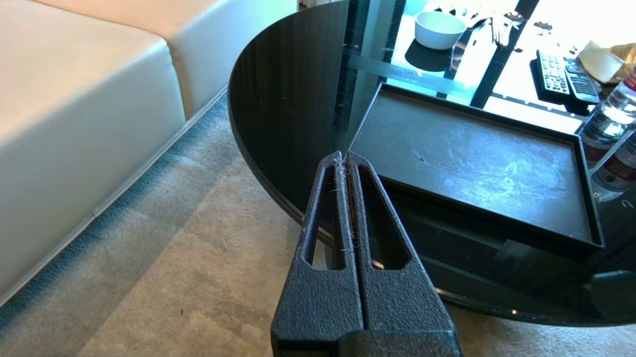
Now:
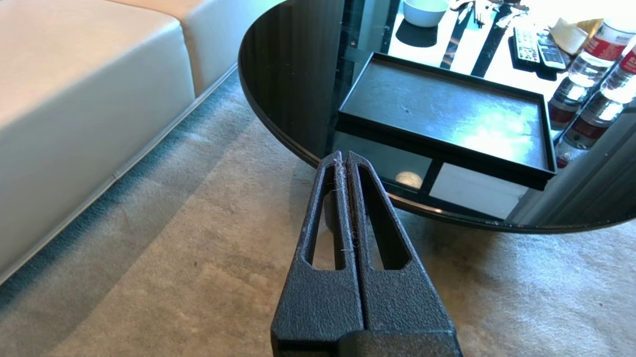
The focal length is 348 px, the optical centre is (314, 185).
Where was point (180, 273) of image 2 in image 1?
[164, 324]
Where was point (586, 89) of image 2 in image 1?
[624, 126]
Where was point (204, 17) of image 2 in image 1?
[195, 36]
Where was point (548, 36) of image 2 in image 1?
[576, 61]
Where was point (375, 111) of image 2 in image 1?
[384, 160]
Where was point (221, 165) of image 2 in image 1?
[214, 194]
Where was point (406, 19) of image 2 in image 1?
[417, 40]
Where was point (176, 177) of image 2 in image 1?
[164, 208]
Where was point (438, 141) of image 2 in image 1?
[460, 203]
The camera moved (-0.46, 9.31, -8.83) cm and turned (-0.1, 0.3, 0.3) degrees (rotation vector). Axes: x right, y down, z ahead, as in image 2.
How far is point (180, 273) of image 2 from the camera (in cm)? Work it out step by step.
Same point in image 1: (164, 324)
Lens distortion: small
With the camera's turn undone = (164, 324) rotated by (0.1, -0.3, -0.3) degrees = (163, 324)
Shift in y = 324 - 273 = 51 px
Pixels from centre = 324 - 185 = 139 px
Depth = (focal length * move down - pixels from centre * move ahead) / shift = (348 * 9.31 - 139 * (-8.83)) / 51 = (3239.88 - (-1227.37)) / 51 = 4467.25 / 51 = 87.6 cm
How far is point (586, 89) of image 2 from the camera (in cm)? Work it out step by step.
Same point in image 1: (624, 126)
Lens distortion: small
With the camera's turn undone = (624, 126) rotated by (0.1, -0.3, -0.3) degrees = (621, 124)
Shift in x = 621 - 586 = 35 px
Pixels from centre = 621 - 314 = 307 px
Depth = (focal length * move right - pixels from centre * move ahead) / shift = (348 * (-0.46) - 307 * (-8.83)) / 35 = (-160.08 - (-2710.81)) / 35 = 2550.73 / 35 = 72.9 cm
